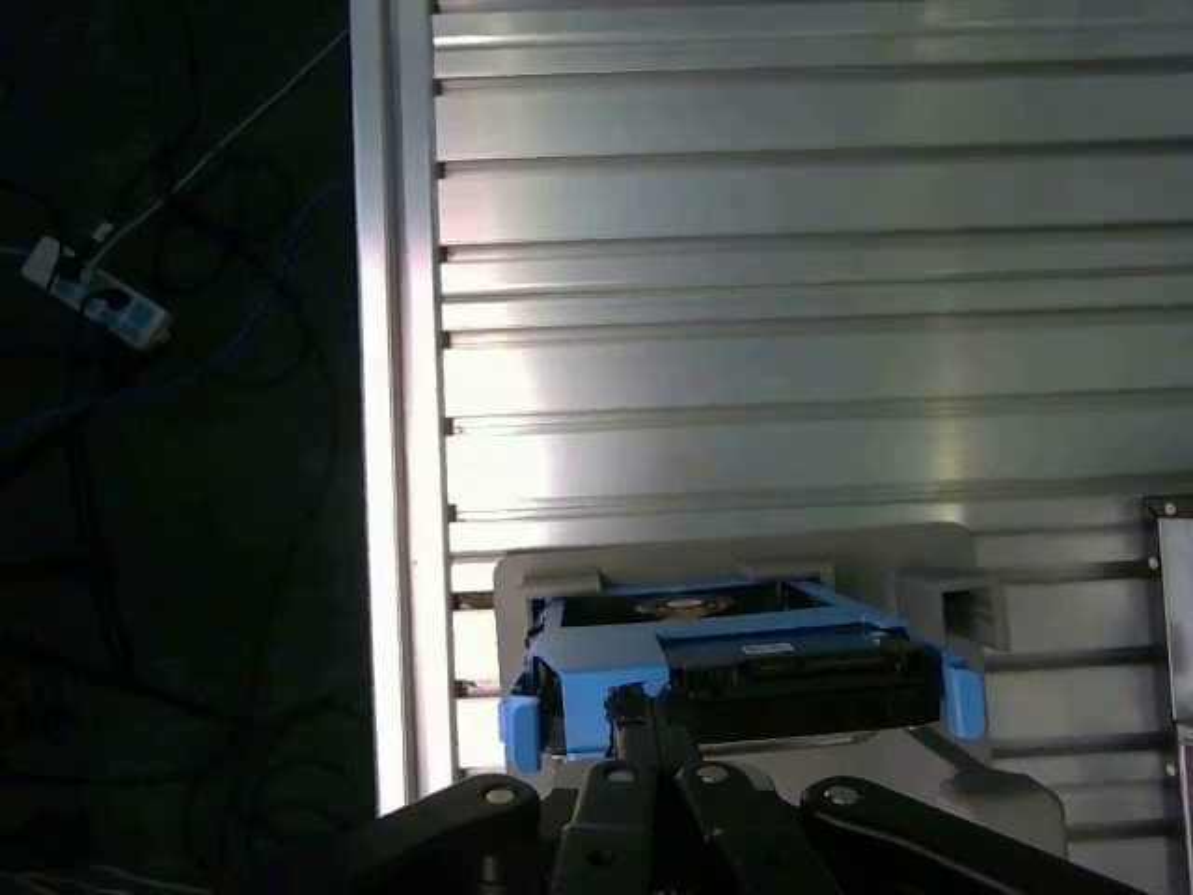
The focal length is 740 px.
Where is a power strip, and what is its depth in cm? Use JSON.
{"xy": [138, 321], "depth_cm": 111.5}
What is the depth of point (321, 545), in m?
1.13
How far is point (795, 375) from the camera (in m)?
0.34
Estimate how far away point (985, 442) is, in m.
0.34
